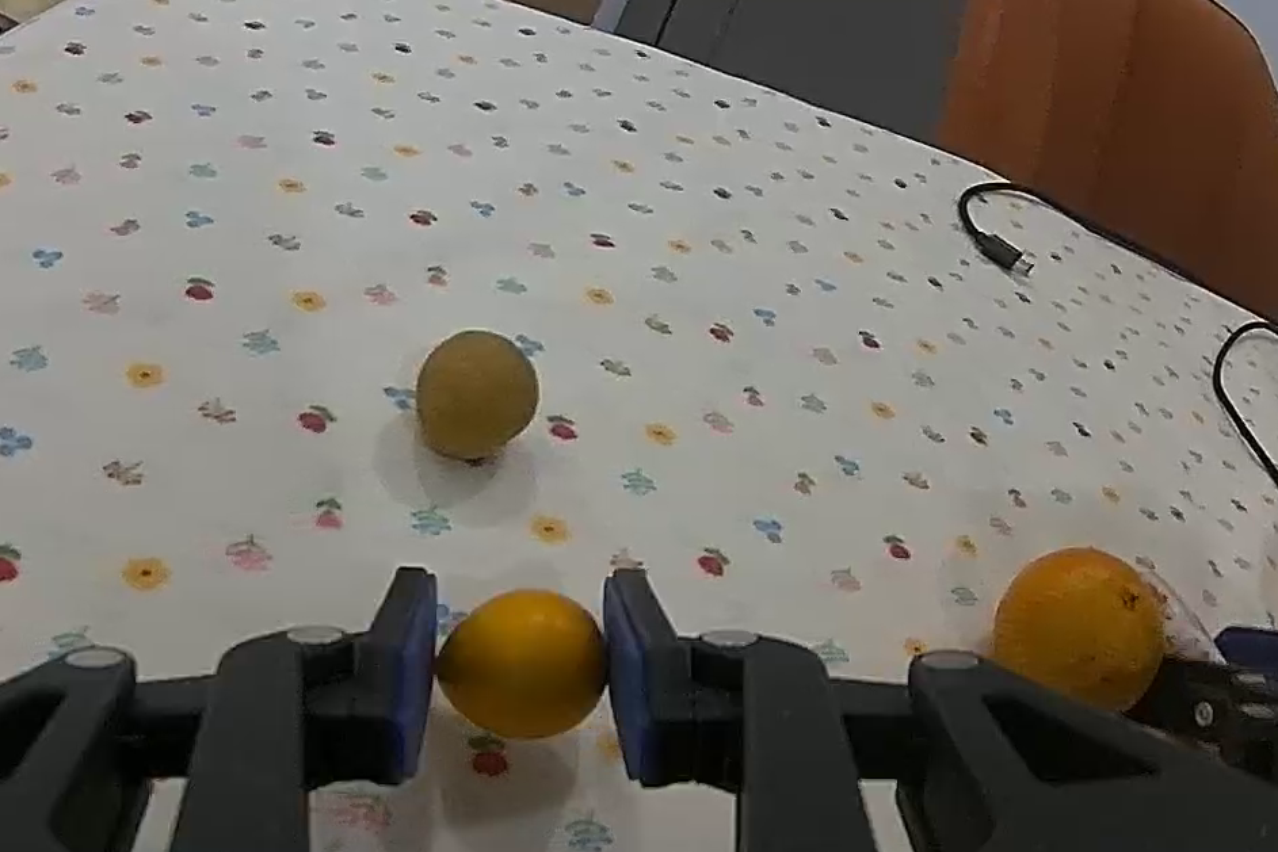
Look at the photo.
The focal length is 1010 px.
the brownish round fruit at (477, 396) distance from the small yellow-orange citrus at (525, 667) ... 79 mm
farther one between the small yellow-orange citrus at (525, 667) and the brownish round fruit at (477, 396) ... the brownish round fruit
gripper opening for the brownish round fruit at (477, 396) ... 28 mm
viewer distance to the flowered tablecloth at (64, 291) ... 208 mm
